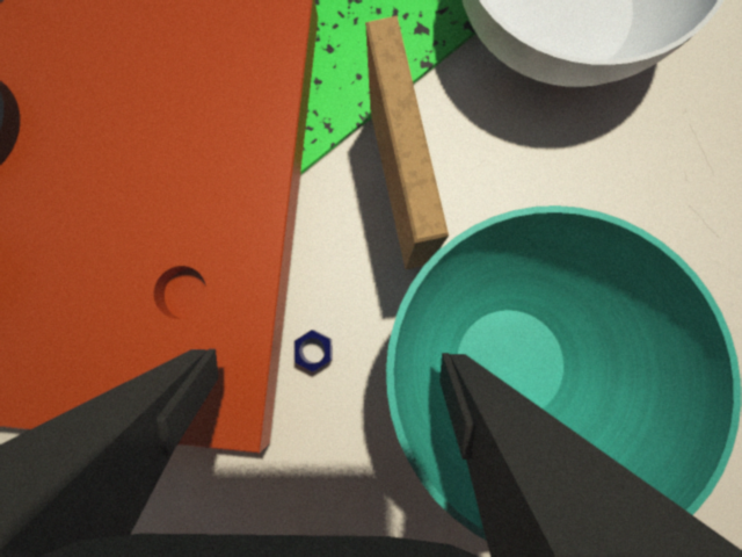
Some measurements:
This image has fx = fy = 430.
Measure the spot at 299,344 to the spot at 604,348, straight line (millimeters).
approx. 101 millimeters
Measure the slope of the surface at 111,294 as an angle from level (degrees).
approx. 0 degrees
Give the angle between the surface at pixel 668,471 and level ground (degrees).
approx. 72 degrees
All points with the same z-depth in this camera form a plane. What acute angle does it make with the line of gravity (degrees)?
approx. 83 degrees
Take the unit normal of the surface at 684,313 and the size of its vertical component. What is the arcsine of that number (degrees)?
approx. 18 degrees
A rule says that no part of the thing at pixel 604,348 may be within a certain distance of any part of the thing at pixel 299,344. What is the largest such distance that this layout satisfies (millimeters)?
approx. 32 millimeters
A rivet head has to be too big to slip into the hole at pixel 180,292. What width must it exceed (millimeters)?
approx. 18 millimeters
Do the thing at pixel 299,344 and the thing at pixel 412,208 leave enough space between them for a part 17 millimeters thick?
yes
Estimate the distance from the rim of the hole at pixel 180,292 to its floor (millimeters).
approx. 7 millimeters
